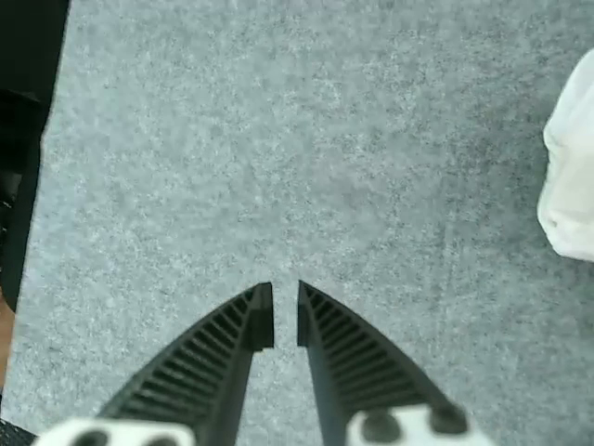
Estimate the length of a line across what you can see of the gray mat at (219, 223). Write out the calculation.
Physical size: about 42.5 cm
Opposite edges: (32, 223), (536, 223)
Apparent size = 536 - 32 = 504 px
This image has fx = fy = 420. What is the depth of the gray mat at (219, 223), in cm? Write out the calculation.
Depth = focal length * physical size / apparent size = 420 * 42.5 / 504 = 35.4 cm
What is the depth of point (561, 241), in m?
0.248
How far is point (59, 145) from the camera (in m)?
0.398
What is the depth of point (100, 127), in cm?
38.4
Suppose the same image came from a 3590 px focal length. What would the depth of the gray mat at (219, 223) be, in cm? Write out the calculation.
Depth = focal length * physical size / apparent size = 3590 * 42.5 / 504 = 302.7 cm
